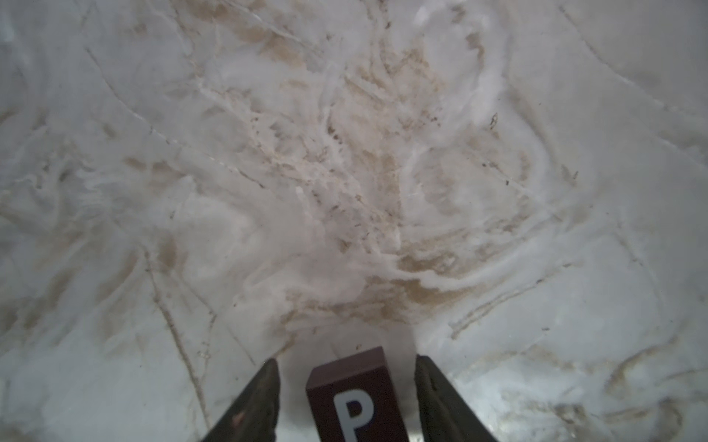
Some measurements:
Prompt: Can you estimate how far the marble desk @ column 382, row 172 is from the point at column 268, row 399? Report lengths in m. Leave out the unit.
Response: 0.086

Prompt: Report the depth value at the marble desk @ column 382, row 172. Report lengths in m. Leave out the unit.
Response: 0.102

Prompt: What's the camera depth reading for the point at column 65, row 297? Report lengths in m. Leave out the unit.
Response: 0.108

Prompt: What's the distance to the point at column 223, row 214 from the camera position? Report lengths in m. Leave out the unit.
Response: 0.105

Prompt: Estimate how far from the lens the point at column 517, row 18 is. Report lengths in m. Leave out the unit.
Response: 0.101

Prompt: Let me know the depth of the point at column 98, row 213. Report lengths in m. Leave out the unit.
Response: 0.108

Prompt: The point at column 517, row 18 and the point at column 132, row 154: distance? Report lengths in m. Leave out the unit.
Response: 0.169

